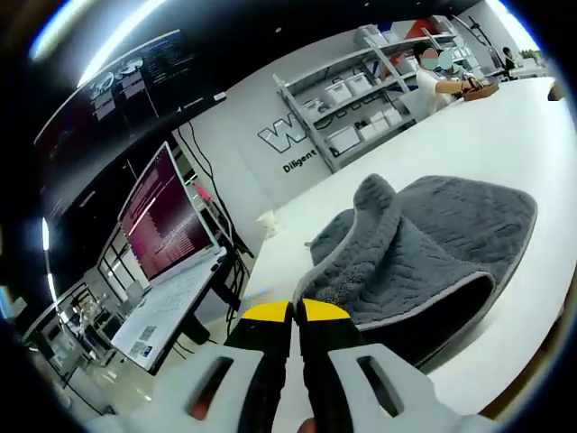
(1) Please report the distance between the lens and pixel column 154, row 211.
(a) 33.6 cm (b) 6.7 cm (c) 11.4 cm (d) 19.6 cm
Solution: a
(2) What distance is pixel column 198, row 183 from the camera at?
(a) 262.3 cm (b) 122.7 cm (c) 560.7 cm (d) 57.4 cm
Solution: a
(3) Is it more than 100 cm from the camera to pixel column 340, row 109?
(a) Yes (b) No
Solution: a
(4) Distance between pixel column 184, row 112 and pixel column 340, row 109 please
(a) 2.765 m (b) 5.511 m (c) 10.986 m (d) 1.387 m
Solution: a
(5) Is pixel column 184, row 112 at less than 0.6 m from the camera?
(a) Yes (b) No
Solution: a
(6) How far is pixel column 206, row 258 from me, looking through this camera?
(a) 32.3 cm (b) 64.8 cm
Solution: a
